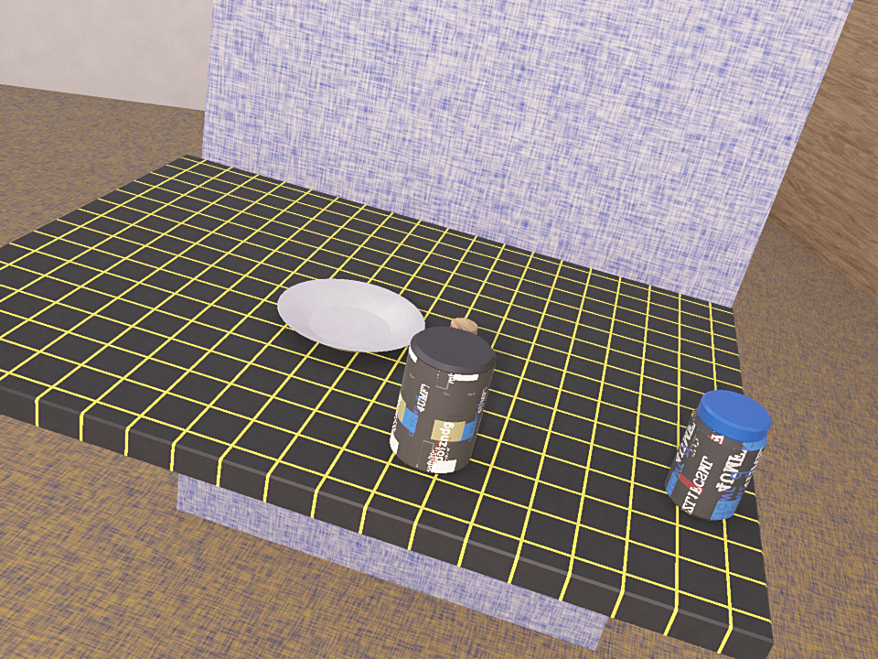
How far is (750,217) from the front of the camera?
1.239 m

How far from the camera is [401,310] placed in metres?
0.991

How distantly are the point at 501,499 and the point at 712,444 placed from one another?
0.185 meters

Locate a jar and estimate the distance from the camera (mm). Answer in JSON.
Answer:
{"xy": [718, 455], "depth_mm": 750}

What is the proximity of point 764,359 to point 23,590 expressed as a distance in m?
2.262

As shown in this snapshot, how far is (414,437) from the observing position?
0.750m

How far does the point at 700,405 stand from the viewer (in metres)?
0.767

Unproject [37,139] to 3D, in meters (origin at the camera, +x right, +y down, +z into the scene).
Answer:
(-1.496, -0.708, 3.304)

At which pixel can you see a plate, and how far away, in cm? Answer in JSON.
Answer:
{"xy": [350, 315], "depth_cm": 98.0}

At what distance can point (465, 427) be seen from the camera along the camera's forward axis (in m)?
0.747

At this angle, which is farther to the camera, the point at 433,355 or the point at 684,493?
the point at 684,493

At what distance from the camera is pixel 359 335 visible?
945 mm

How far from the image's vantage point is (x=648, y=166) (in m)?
1.243

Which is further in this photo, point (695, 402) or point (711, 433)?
point (695, 402)

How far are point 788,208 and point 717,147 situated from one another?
10.416 ft

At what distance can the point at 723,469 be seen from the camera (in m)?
0.754

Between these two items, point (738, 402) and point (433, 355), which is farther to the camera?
point (738, 402)

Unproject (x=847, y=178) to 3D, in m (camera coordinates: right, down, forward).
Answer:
(1.733, -0.643, 3.759)

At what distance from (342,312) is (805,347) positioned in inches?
96.67
